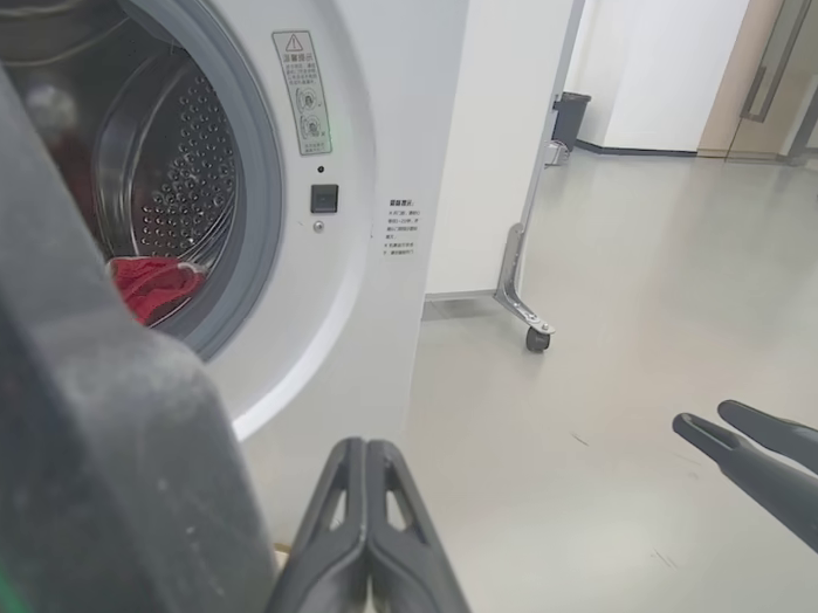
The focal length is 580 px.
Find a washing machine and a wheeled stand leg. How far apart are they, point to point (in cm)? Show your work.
Washing machine: at (229, 70), depth ≈ 34.6 cm
Wheeled stand leg: at (504, 296), depth ≈ 127.8 cm
Difference across the image ≈ 41.7 cm
Depth difference = 127.8 - 34.6 = 93.2 cm
Straight-line distance = sqrt(difference across the image^2 + depth difference^2) = sqrt(41.7^2 + 93.2^2) = 102.1 cm
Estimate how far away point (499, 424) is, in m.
0.957
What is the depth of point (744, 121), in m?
3.079
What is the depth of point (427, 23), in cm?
36.2
